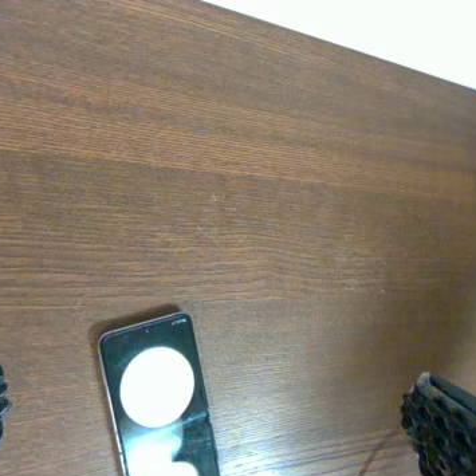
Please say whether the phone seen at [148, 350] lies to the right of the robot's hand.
nope
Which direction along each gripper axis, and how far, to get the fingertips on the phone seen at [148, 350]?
left by 4.8 cm, down by 13.6 cm, forward by 17.6 cm
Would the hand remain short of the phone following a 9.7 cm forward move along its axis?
yep
